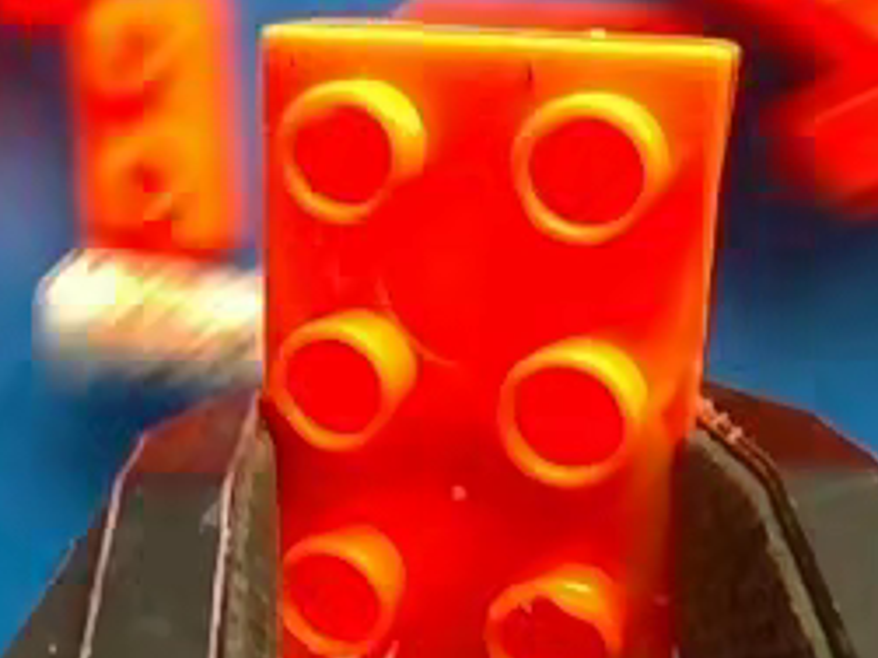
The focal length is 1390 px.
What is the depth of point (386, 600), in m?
0.096
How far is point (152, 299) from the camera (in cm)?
15.6
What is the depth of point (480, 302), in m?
0.092
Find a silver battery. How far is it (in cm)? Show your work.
Pixel: (113, 313)
Edge pixels: (145, 383), (153, 258)
Size in the image = √((153 - 145)² + (383 - 258)²) = 125 px
Actual size ≈ 1.4 cm
Distance from the camera = focal length · actual size / size in the image = 1390 · 1.4 / 125 = 15.6 cm
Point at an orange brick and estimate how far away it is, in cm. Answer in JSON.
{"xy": [487, 197], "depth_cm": 9.0}
